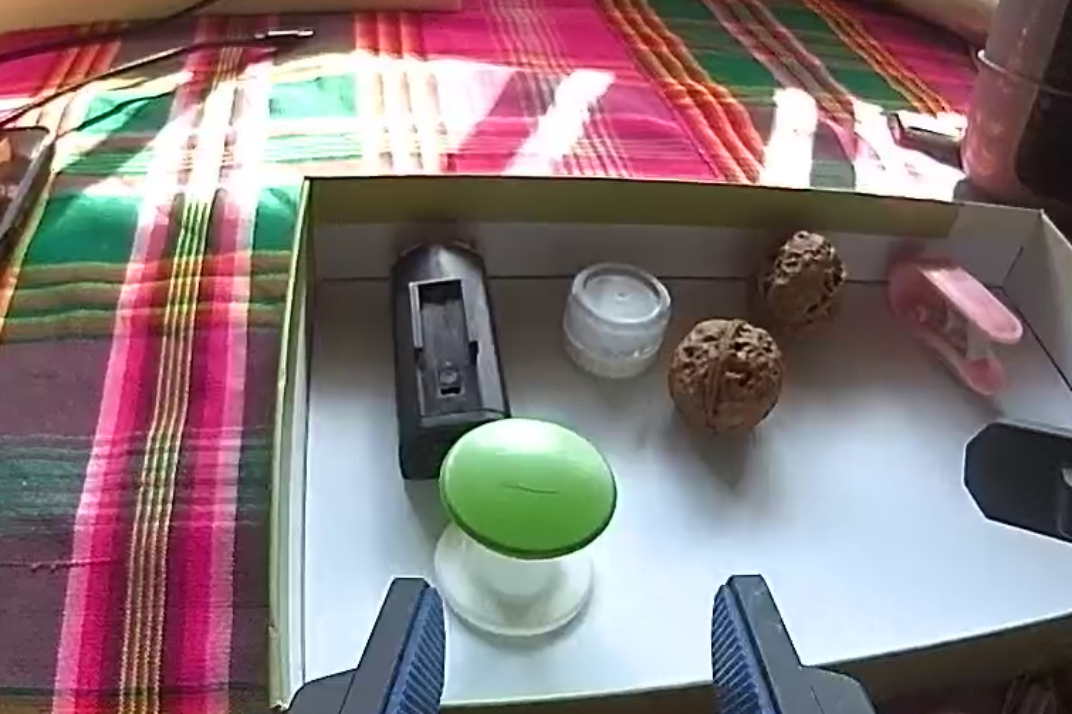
### Give me the width of the walnut at <722, 365>, please.
A: 0.027 m
B: 0.091 m
C: 0.050 m
D: 0.015 m
A: 0.027 m

### How far back from the lens is the pink clip?
A: 0.405 m
B: 0.674 m
C: 0.146 m
D: 0.243 m
D: 0.243 m

### Tell me the distance between the camera and the walnut at <722, 365>.
A: 0.126 m
B: 0.207 m
B: 0.207 m

